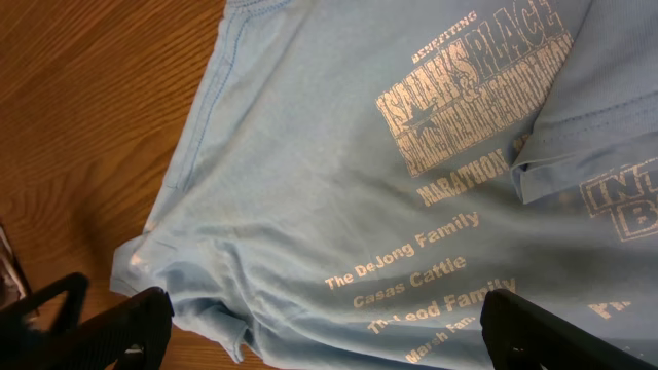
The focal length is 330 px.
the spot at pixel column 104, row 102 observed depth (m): 0.281
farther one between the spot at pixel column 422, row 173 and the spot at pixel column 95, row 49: spot at pixel column 95, row 49
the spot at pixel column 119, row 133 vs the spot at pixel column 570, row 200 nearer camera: spot at pixel column 570, row 200
